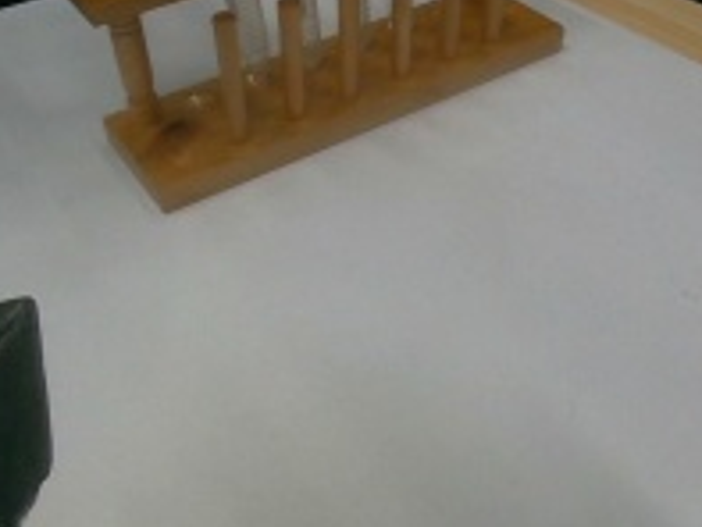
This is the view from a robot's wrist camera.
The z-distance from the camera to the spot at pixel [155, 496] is 9.6in.
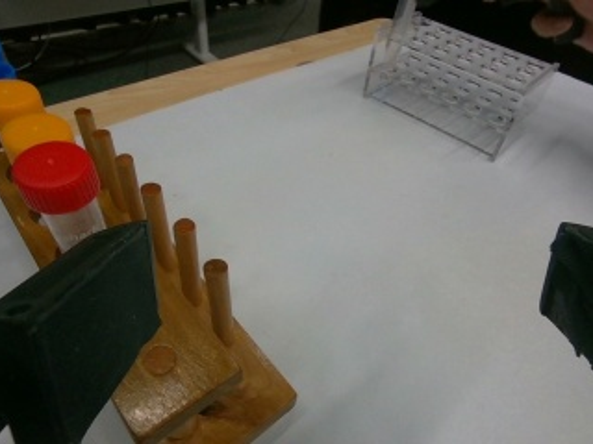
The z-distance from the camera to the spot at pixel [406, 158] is 14.2in.
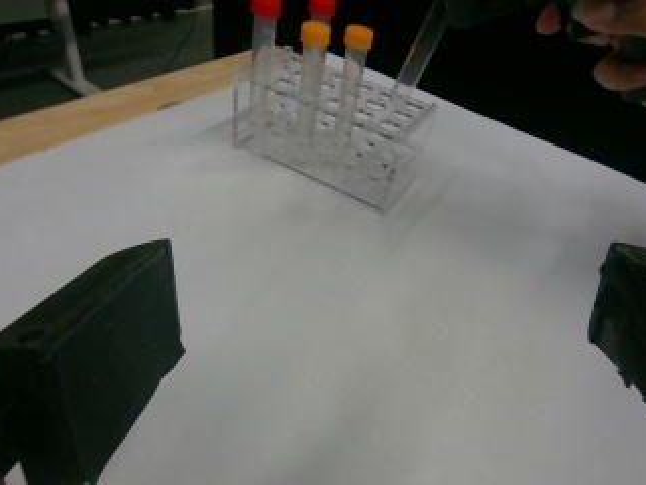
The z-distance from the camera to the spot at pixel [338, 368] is 9.9in.
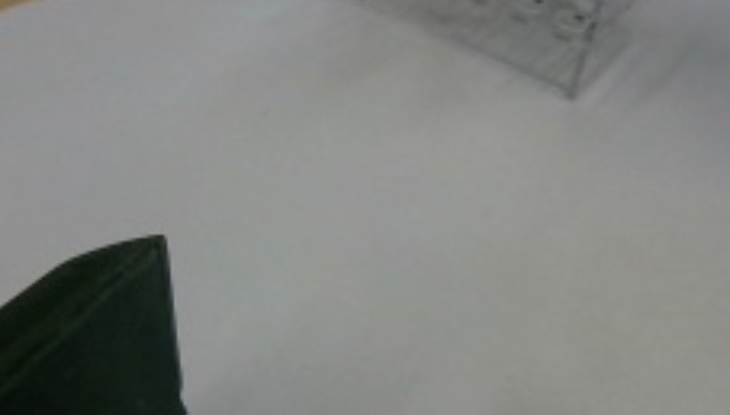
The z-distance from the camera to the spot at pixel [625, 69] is 14.7in.
